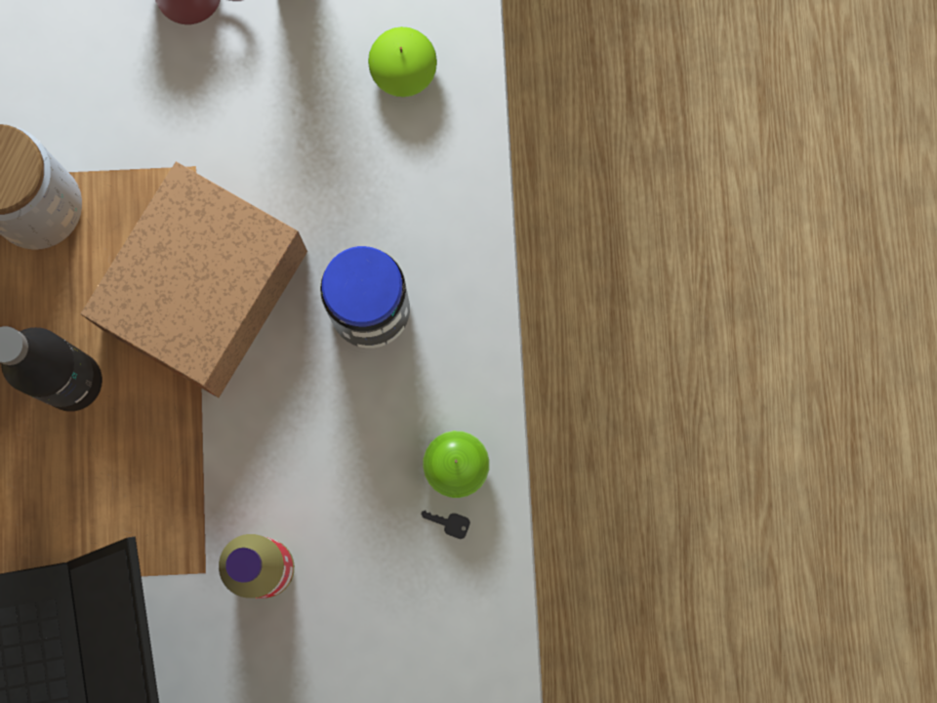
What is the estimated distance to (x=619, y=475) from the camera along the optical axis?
2.482 meters

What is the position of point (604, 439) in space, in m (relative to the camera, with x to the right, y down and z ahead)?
(0.209, 0.135, 2.491)

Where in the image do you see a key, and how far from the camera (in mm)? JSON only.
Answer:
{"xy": [450, 523], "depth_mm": 1559}

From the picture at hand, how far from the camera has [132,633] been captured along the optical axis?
4.521ft

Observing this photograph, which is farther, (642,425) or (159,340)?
(642,425)

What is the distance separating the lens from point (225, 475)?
1.569m

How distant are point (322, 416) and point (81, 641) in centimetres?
30.9

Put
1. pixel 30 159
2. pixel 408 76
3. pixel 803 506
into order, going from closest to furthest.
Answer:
pixel 30 159 → pixel 408 76 → pixel 803 506

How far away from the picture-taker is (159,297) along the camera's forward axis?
4.929 ft

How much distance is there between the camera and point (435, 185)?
1.612 metres

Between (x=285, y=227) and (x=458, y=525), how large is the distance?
1.076ft

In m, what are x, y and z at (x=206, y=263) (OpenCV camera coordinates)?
(-0.243, -0.082, 1.507)

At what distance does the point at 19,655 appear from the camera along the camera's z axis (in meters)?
1.530

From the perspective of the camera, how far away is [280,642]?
1545 mm

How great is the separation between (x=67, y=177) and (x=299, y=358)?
11.07 inches

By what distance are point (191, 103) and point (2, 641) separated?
0.554m

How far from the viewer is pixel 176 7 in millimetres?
1589
